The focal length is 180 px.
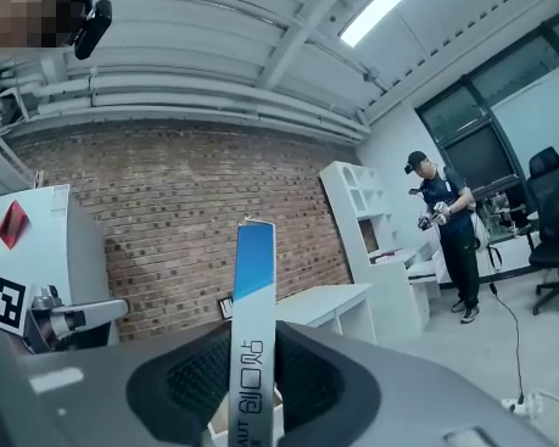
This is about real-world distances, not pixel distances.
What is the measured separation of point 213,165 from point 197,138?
1.079 feet

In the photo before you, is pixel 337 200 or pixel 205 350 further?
pixel 337 200

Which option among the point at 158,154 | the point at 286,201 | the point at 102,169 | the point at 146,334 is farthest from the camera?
the point at 286,201

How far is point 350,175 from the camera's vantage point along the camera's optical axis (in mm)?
2085

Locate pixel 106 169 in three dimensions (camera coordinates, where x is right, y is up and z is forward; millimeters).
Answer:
(-1299, 430, 1024)

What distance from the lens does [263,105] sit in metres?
1.73

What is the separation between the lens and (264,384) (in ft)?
0.26

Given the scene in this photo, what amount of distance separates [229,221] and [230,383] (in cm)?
143.3

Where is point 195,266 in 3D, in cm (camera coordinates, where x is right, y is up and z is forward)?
(-59.4, -30.3, 119.8)

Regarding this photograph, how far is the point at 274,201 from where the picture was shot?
176.5 centimetres

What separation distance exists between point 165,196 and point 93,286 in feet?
2.68

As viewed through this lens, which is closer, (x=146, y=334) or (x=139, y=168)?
(x=146, y=334)

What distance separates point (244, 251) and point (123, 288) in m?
1.31

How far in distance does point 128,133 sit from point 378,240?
3.03 metres

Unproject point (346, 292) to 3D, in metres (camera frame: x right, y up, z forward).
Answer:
(0.464, -0.468, 1.184)

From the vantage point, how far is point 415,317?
137.7 centimetres

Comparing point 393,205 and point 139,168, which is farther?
point 393,205

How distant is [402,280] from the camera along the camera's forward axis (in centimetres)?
148.4

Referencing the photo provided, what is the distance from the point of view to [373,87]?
7.424ft

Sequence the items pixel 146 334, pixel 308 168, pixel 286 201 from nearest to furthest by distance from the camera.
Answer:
pixel 146 334, pixel 286 201, pixel 308 168

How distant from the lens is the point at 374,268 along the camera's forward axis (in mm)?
1719

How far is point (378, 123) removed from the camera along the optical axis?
2.64 metres

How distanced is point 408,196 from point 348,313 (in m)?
2.05
